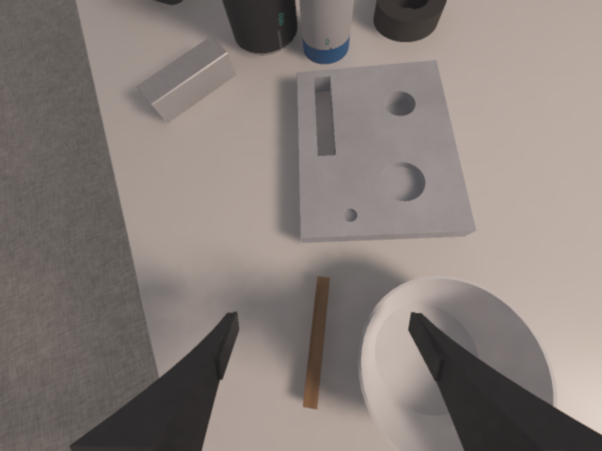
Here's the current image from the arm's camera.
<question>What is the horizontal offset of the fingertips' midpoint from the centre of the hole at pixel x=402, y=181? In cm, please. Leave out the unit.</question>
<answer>11</answer>
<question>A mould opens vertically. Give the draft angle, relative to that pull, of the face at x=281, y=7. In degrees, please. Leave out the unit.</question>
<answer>0</answer>
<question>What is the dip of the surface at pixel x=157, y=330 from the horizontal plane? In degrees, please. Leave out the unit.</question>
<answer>0</answer>
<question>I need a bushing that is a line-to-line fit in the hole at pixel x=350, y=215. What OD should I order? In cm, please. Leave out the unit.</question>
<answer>1</answer>
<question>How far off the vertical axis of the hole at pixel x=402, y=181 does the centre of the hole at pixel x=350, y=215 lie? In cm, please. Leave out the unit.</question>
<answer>5</answer>
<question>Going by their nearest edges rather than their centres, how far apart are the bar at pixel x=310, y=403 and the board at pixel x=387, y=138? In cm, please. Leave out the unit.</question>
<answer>3</answer>
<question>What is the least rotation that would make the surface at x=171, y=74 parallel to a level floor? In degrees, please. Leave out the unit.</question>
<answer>0</answer>
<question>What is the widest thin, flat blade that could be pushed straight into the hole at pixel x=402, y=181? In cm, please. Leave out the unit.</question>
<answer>3</answer>
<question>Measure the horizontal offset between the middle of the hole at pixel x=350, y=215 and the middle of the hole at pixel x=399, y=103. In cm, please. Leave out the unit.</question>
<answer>11</answer>
